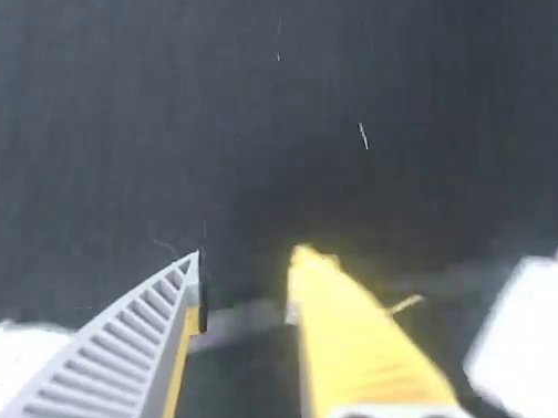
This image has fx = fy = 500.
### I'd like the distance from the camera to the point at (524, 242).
roughly 18.1 centimetres

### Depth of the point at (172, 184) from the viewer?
roughly 16.2 centimetres

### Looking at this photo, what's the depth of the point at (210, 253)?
roughly 16.6 centimetres

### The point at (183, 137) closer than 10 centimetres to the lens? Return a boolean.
false

